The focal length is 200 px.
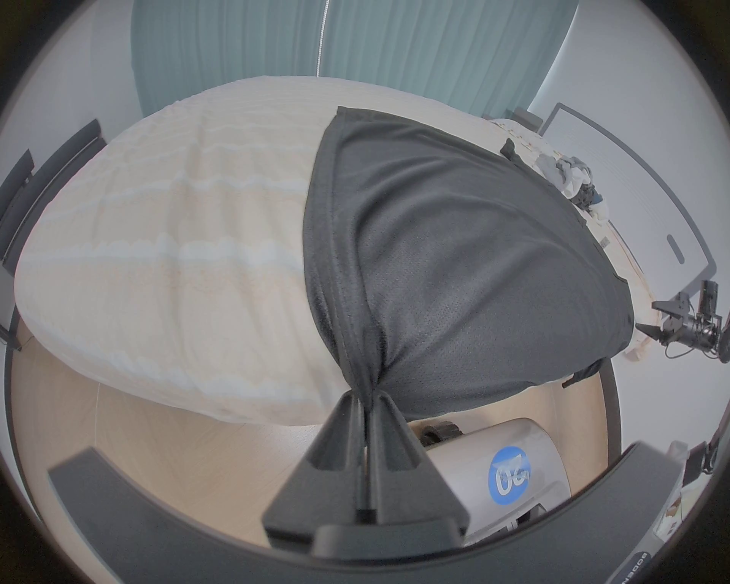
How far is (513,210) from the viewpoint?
19.2 centimetres

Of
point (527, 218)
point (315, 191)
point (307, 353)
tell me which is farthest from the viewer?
point (527, 218)

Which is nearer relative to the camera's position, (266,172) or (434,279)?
(434,279)

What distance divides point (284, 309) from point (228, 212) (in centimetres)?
8.6

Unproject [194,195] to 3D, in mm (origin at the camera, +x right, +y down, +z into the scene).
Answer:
(-135, -77, 116)

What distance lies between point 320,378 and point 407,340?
5.0 centimetres

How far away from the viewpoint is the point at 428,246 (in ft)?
0.44

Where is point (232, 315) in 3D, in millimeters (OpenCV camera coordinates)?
(-65, 11, 86)

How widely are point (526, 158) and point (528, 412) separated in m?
0.88

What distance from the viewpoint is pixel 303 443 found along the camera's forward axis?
15.01 inches

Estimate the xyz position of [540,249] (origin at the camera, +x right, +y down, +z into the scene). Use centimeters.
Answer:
(19.5, -4.7, 17.1)

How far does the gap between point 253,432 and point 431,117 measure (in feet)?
3.04

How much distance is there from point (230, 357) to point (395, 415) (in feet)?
0.26

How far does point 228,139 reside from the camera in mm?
170

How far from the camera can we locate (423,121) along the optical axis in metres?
0.36

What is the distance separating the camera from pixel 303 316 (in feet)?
0.31

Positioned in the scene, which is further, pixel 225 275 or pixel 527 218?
pixel 527 218

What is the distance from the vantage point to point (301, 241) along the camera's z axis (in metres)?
0.12

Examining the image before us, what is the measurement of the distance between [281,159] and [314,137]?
7.3 centimetres

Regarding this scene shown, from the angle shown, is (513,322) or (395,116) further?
(395,116)

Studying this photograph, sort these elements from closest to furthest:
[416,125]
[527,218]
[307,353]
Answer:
[307,353], [527,218], [416,125]

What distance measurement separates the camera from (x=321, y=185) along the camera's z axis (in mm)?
142

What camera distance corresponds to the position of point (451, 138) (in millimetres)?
261
